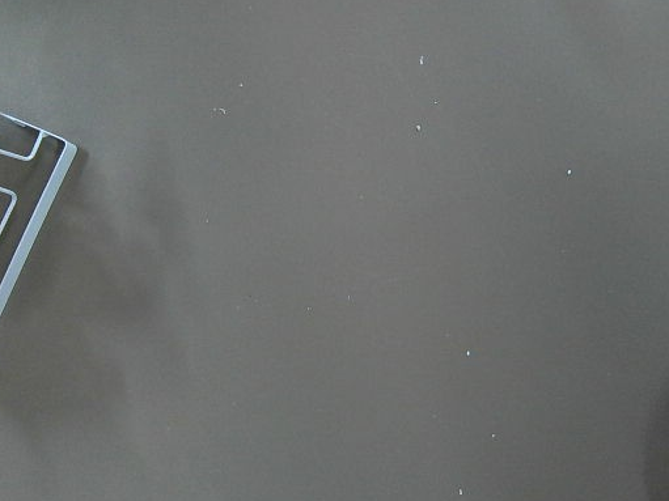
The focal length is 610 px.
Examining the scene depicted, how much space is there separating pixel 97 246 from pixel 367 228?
0.219 meters

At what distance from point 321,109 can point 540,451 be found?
0.305 m

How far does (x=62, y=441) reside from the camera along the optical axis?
0.478 meters

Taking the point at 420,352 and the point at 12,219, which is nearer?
the point at 420,352

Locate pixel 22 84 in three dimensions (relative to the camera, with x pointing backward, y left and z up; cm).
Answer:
(-53.4, 26.6, 14.2)

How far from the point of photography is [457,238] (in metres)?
0.454

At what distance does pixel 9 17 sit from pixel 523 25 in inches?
17.19

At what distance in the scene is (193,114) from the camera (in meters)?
0.504

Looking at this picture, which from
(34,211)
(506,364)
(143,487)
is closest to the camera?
(506,364)

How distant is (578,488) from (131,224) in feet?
1.280

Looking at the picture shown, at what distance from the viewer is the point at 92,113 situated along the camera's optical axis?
51.9 centimetres

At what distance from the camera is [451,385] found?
43.7cm

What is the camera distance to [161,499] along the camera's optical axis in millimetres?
458

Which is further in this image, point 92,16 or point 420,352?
point 92,16

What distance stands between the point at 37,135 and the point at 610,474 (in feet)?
1.697

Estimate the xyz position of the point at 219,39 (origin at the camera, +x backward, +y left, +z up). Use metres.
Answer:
(-0.511, 0.095, 0.174)

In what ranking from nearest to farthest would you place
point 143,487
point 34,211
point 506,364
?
point 506,364 → point 143,487 → point 34,211

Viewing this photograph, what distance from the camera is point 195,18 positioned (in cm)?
51.7

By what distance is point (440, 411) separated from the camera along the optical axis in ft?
1.429

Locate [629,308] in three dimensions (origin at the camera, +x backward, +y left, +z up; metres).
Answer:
(-0.426, -0.210, -0.041)

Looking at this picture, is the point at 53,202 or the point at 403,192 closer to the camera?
the point at 403,192

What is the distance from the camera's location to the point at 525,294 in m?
0.439

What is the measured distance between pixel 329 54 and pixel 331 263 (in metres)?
0.170
